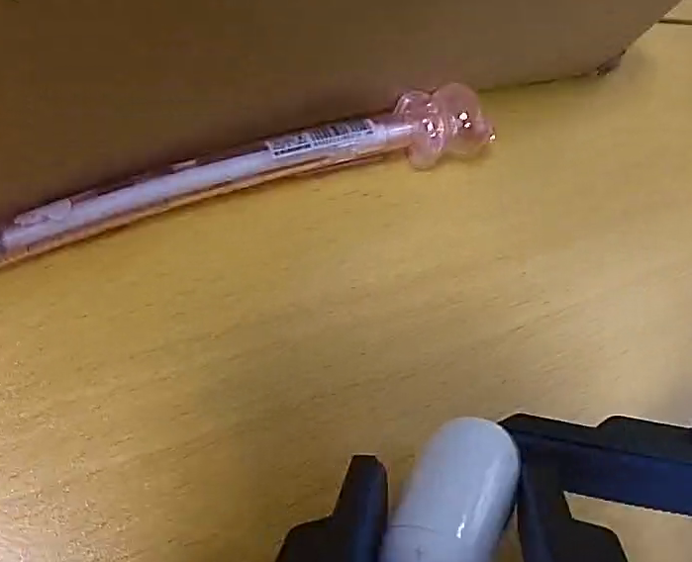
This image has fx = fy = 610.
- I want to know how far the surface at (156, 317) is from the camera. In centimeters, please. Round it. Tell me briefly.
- The camera sees the surface at (156, 317) at a depth of 14 cm.
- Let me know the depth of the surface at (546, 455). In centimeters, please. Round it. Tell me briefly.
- Relative to the camera, the surface at (546, 455) sits at a depth of 12 cm.
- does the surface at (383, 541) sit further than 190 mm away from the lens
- No.
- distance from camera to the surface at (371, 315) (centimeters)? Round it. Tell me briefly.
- From the lens, the surface at (371, 315) is about 16 cm away.
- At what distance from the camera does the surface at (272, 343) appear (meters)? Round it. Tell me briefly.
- The surface at (272, 343) sits 0.15 m from the camera.
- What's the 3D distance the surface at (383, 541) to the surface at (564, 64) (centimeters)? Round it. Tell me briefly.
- Between the surface at (383, 541) and the surface at (564, 64), the distance is 18 cm.
